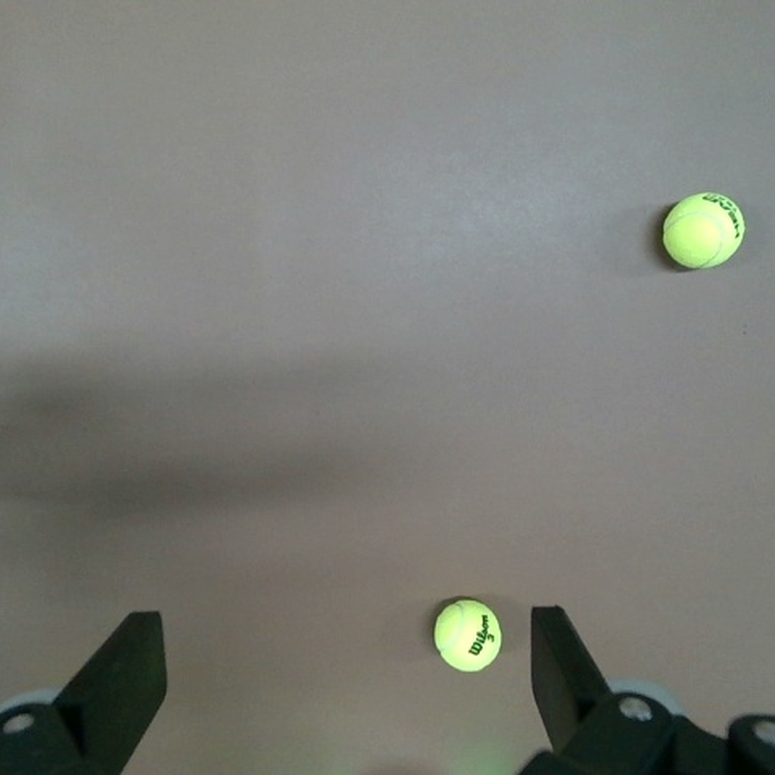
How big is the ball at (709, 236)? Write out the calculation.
True size ≈ 6.4 cm
Edges: (677, 204), (728, 255)
Size in pixels = √((728 − 677)² + (255 − 204)²) = 72 px
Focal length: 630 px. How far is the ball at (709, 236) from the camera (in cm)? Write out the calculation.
Distance = focal length × true size ÷ size in pixels = 630 × 6.4 ÷ 72 = 56.0 cm
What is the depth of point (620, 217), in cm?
59.5
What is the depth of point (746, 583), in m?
0.66
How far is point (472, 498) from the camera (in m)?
0.65
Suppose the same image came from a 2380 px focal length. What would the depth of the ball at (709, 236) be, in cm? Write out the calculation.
Distance = focal length × true size ÷ size in pixels = 2380 × 6.4 ÷ 72 = 211.6 cm
